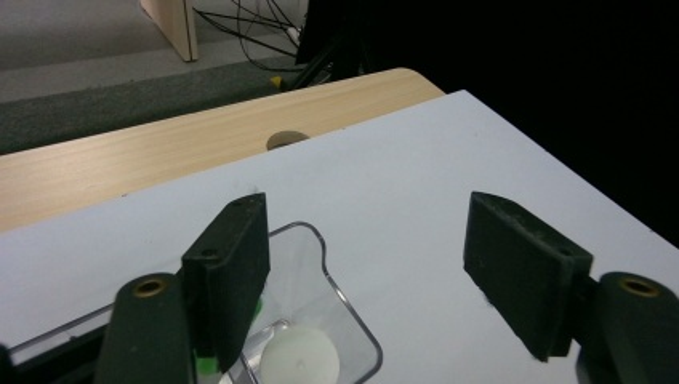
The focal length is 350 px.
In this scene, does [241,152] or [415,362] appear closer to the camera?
[415,362]

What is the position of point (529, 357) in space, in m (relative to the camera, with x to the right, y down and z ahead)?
(0.126, 0.110, 0.230)

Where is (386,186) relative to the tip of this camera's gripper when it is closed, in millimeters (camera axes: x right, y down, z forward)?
(32, -13, 195)

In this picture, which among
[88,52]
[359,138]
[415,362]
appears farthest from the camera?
[88,52]

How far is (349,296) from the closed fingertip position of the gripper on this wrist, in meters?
0.136

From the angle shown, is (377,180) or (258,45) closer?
(377,180)

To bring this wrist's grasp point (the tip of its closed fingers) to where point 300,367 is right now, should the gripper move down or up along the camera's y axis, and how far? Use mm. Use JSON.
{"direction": "down", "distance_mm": 51}

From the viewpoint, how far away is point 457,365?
217 millimetres

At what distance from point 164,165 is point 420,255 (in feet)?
0.754

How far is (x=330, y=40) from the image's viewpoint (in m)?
1.196

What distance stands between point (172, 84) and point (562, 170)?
1458 mm

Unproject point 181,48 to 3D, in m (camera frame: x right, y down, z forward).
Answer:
(-0.692, -0.631, 1.515)

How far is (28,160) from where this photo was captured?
280mm

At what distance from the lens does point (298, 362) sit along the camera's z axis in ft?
0.384

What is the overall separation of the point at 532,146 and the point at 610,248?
134mm

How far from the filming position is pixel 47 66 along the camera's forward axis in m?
1.348

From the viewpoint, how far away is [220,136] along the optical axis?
33.9 centimetres

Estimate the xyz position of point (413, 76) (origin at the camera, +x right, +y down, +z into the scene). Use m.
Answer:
(0.105, -0.164, 0.489)

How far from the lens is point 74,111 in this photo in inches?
48.16

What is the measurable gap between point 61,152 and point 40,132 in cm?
114.4

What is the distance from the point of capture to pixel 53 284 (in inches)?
8.00

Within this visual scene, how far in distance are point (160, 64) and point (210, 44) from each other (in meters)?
0.285

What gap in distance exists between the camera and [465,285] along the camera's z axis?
257 mm

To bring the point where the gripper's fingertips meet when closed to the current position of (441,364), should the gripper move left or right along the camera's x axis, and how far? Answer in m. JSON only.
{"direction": "right", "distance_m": 0.054}

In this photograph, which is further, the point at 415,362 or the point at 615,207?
the point at 615,207

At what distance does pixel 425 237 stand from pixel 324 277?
0.510ft

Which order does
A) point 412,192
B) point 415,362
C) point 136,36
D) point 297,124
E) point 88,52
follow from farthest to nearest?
point 136,36 > point 88,52 > point 297,124 > point 412,192 > point 415,362
